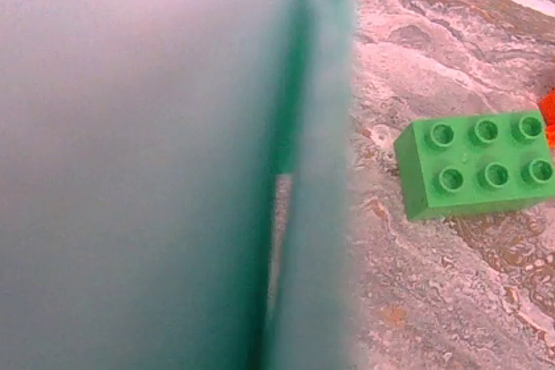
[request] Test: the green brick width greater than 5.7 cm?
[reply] No.
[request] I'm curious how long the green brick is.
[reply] The true length of the green brick, not its pixel size, is 5 cm.
